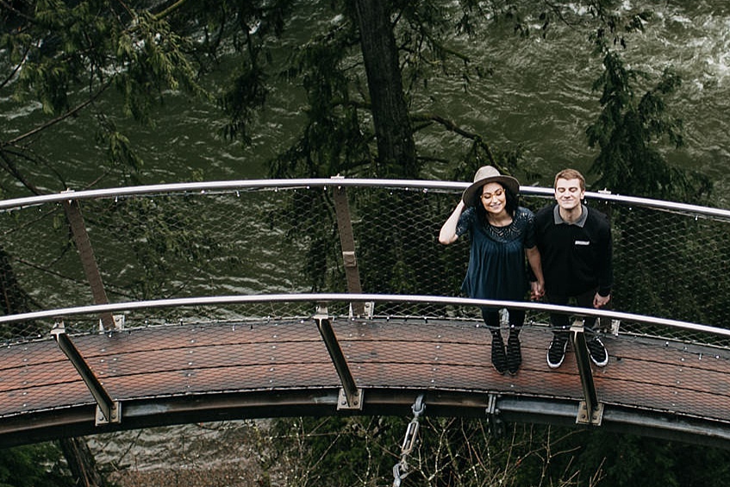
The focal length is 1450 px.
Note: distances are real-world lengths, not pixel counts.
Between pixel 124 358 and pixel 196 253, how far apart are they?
2.66m

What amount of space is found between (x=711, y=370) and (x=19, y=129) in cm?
1419

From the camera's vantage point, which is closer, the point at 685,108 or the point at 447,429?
the point at 447,429

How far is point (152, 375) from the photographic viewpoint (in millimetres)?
9273

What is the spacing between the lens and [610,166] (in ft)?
45.3

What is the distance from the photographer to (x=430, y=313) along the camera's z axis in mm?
9412

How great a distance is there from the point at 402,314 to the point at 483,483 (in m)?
3.85

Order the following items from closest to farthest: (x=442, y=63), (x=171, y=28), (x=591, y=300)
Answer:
(x=591, y=300)
(x=171, y=28)
(x=442, y=63)

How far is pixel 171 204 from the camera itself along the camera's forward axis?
11722 millimetres

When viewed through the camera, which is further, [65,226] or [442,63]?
[442,63]

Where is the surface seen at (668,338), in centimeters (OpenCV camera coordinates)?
(193, 60, 906)

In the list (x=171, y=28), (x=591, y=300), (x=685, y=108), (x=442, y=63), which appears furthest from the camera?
(x=685, y=108)

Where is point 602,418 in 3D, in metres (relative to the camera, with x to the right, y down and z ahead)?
(1.44, 1.06, 8.69)

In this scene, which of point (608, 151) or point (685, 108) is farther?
point (685, 108)

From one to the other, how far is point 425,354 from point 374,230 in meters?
0.91

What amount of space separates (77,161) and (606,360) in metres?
13.1

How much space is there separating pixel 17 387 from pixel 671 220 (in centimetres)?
426

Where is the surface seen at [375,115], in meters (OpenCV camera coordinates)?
(0.11, -1.28, 14.47)

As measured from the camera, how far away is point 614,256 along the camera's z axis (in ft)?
31.4

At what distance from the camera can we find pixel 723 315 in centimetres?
953

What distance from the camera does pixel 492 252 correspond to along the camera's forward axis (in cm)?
819

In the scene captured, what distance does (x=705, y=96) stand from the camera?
2025 cm

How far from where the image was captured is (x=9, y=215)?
1143 cm
